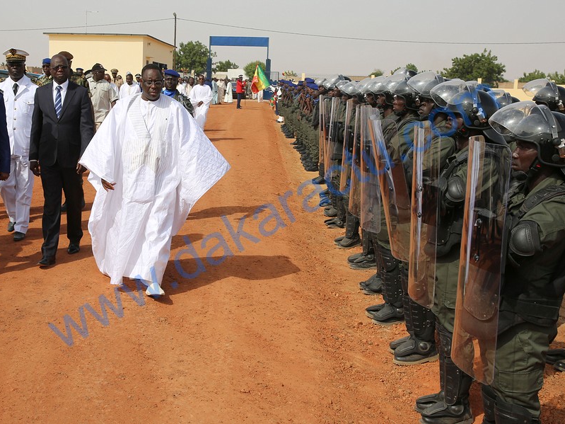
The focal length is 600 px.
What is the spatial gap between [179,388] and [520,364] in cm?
222

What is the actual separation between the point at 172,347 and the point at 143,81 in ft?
8.35

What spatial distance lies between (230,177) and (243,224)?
13.4 ft

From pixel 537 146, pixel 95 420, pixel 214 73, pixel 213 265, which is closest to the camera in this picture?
pixel 537 146

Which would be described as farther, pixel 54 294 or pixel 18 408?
pixel 54 294

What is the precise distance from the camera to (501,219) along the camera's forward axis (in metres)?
2.87

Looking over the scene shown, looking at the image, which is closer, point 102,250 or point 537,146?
point 537,146

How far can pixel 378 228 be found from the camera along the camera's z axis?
5.31 m

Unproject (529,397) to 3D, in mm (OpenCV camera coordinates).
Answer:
(1267, 951, 3080)

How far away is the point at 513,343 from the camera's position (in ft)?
10.0

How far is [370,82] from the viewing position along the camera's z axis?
7.84 meters

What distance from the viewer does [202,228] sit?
8.49 metres

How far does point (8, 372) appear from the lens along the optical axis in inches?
164

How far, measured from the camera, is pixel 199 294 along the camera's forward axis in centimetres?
585

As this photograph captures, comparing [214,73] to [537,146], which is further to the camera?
[214,73]

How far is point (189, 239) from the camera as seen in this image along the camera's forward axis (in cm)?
782

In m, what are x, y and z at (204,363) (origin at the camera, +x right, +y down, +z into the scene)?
(-0.59, 1.14, 4.47)

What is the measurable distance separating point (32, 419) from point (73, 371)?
62 centimetres

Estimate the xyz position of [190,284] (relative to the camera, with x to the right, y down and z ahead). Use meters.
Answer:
(-0.94, 0.75, 6.11)

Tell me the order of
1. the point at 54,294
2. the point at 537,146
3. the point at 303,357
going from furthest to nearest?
the point at 54,294 > the point at 303,357 > the point at 537,146

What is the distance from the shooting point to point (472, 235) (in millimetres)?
2992

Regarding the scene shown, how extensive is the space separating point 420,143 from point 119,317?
3.03m

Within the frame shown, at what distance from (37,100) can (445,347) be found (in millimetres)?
5051
